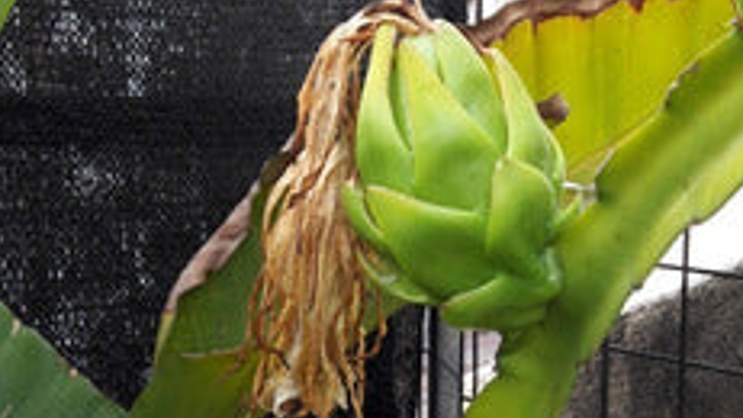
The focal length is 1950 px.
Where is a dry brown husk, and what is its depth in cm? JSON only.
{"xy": [320, 242], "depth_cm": 62.9}
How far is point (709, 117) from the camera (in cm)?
61.0
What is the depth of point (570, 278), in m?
0.605
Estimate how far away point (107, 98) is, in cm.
91.4
